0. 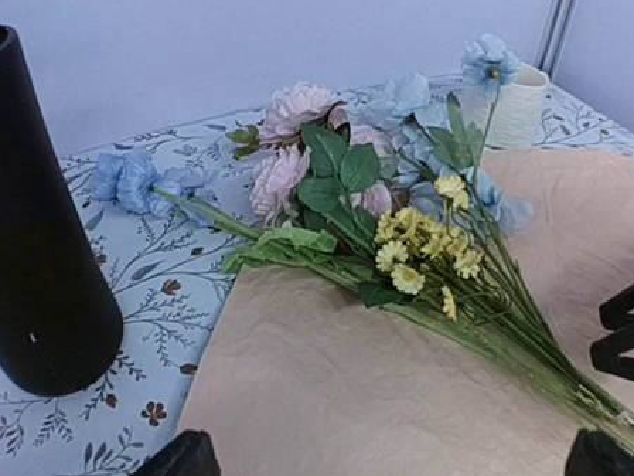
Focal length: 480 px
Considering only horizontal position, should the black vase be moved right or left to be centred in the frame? Right.
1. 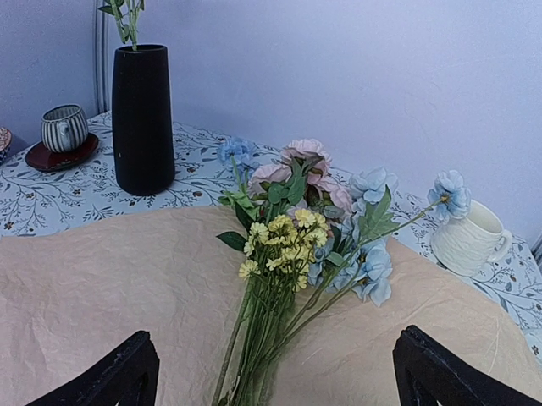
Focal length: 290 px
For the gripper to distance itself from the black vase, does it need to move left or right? Right.
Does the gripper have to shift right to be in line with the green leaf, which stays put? No.
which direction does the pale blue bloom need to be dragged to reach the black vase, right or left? Left.
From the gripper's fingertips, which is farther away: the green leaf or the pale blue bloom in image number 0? The pale blue bloom.
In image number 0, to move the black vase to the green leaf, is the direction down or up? Up.
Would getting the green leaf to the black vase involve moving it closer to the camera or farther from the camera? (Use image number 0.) Closer.
